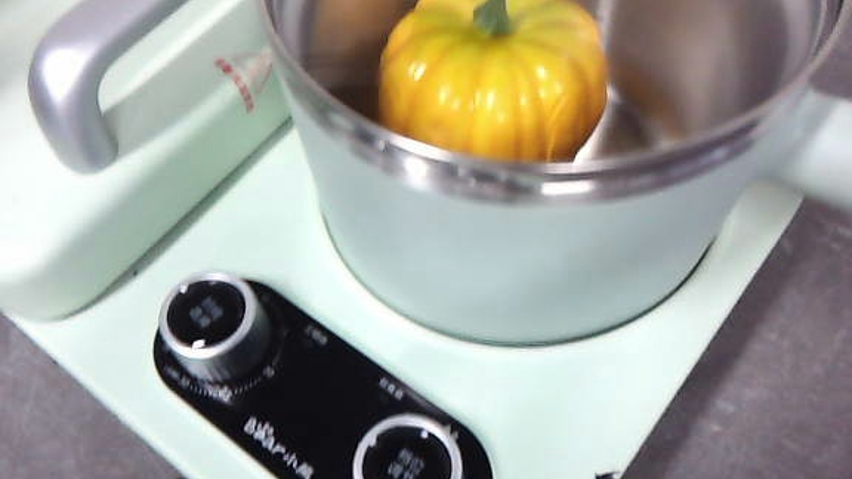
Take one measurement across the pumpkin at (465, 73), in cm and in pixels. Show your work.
Physical size ≈ 7.5 cm
Opposite edges: (379, 73), (605, 73)
Size in the image = 605 - 379 = 226 px
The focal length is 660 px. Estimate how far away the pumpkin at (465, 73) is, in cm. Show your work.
Distance = focal length · physical size / size in the image = 660 · 7.5 / 226 = 21.9 cm
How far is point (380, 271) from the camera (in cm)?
22.6
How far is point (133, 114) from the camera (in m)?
0.242
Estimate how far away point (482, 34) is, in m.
0.219
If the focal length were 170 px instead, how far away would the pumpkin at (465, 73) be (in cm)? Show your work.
Distance = focal length · physical size / size in the image = 170 · 7.5 / 226 = 5.6 cm
